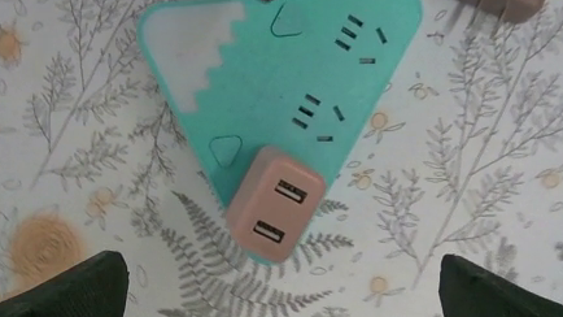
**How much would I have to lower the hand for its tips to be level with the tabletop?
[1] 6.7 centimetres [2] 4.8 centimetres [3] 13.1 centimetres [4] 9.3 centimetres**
[3] 13.1 centimetres

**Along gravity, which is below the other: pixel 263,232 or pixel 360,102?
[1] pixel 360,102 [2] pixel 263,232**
[1] pixel 360,102

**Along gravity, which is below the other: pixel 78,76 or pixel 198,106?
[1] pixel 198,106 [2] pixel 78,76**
[2] pixel 78,76

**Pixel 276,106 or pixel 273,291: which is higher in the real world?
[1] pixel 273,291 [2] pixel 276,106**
[2] pixel 276,106

